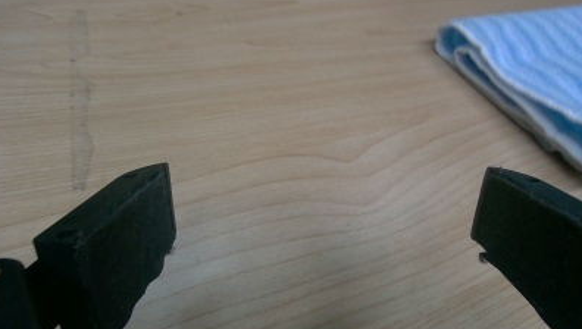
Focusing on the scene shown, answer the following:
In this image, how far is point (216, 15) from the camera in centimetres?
23.3

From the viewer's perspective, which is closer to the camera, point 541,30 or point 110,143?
point 110,143

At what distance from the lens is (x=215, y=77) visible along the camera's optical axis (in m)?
0.190

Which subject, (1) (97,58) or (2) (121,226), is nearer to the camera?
(2) (121,226)

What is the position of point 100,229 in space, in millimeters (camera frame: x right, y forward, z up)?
(-36, 61, -12)

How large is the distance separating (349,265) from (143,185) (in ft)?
0.282

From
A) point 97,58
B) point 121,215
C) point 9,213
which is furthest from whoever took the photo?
point 97,58

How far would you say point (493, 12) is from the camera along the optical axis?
11.20 inches

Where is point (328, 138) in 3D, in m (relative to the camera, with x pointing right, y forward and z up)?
(0.020, 0.168, 0.014)

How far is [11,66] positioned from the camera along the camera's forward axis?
0.177 meters

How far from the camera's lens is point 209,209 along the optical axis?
0.136 meters

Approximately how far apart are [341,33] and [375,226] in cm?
15.7

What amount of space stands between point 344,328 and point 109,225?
8.8 cm

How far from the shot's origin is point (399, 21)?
0.255 m

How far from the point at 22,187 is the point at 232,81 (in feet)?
0.369

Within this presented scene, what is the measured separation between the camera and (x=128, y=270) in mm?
69

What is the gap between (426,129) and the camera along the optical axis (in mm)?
180

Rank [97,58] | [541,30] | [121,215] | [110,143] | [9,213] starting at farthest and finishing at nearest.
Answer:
[541,30] → [97,58] → [110,143] → [9,213] → [121,215]

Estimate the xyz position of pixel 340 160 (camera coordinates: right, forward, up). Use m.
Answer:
(0.025, 0.160, 0.002)

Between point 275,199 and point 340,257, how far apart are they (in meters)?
0.038

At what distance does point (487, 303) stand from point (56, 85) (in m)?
0.230

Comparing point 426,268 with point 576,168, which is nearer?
point 426,268

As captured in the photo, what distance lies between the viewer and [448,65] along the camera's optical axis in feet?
0.736
